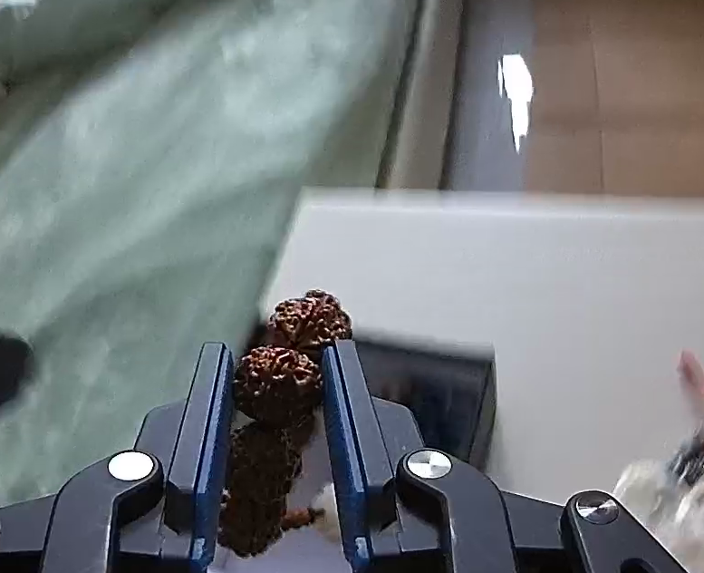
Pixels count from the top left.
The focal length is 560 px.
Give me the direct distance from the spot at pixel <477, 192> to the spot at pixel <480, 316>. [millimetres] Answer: 631 mm
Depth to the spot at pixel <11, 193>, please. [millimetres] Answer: 462 mm
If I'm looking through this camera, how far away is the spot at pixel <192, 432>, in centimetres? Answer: 9.3 cm
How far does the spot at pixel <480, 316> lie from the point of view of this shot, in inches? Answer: 10.7 in
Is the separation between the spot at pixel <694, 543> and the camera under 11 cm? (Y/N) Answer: N
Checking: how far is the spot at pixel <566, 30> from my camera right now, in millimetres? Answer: 985 mm
